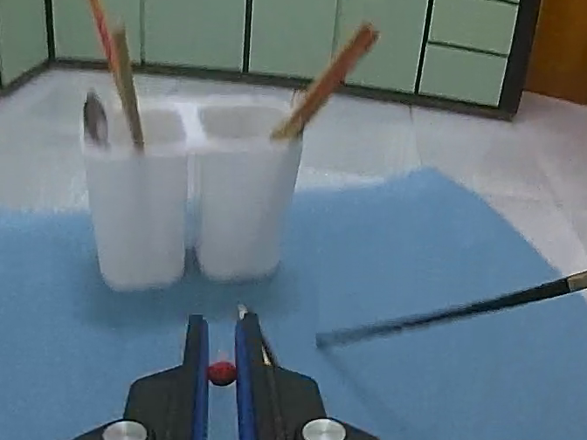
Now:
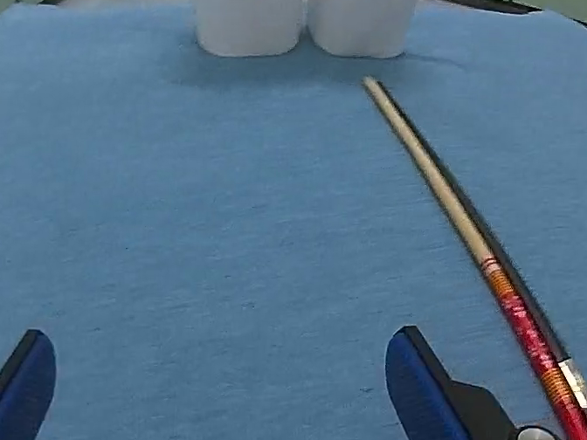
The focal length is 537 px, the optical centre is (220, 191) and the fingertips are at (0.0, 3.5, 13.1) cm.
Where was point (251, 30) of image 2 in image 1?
[143, 271]
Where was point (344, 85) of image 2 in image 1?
[225, 314]
